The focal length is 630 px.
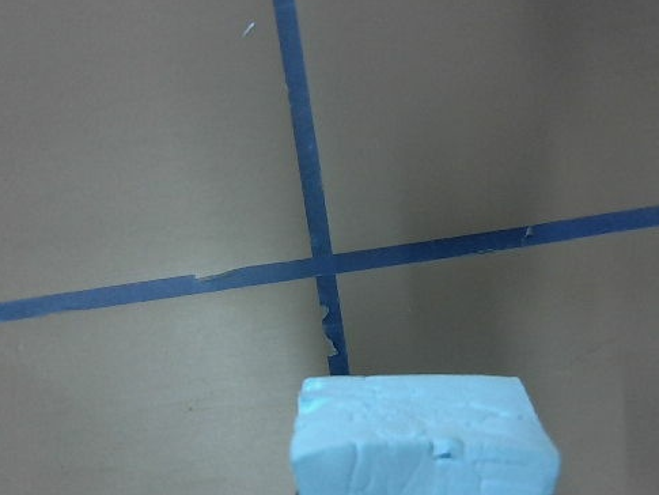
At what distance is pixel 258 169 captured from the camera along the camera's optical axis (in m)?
0.31

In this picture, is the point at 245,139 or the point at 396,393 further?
the point at 245,139

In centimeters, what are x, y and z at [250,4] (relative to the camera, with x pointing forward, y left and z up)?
(29.9, 3.6, 11.1)

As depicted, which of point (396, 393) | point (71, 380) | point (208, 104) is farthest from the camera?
point (71, 380)

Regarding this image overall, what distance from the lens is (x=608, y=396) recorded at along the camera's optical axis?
1.026 ft

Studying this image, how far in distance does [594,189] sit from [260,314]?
17.5 cm

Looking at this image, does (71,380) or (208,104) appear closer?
(208,104)

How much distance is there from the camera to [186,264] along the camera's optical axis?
31.7 centimetres

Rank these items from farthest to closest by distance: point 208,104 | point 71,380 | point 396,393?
point 71,380, point 208,104, point 396,393

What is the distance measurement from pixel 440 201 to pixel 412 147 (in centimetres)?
2.9

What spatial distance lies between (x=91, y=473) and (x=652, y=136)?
33.1 centimetres

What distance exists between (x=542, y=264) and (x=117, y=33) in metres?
0.23

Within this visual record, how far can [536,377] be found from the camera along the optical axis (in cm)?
31.4

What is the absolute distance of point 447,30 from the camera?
29.5 cm

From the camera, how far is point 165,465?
33.2 cm

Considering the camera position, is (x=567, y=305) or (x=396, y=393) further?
(x=567, y=305)

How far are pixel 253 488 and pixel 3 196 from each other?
19.3 centimetres

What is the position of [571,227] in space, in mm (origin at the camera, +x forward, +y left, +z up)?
(302, -118, 10)

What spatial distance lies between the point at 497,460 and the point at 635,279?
20.8 centimetres

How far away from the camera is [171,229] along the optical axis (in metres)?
0.32

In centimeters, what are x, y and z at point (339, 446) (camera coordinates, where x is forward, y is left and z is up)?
(13.5, -0.2, -4.3)

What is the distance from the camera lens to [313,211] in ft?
1.01

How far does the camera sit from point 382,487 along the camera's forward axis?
136 mm
